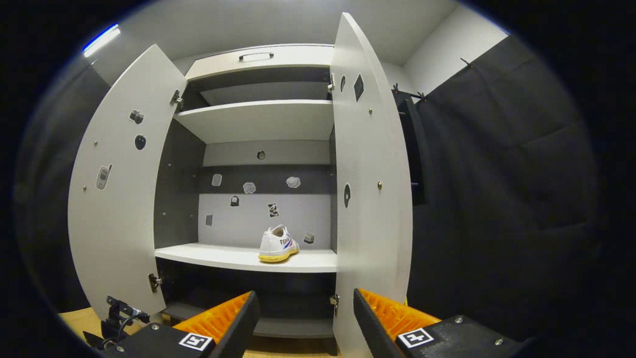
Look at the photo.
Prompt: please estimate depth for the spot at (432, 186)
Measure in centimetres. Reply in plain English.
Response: That's 89.6 cm.

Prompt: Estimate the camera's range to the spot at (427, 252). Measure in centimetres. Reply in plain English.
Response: 77.9 cm or so.

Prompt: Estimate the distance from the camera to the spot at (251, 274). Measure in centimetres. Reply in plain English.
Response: Maybe 58.2 cm.

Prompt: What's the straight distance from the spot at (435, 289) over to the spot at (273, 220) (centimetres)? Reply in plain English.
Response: roughly 83.8 cm

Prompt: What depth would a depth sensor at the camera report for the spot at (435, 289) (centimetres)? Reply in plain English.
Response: 67.1 cm.

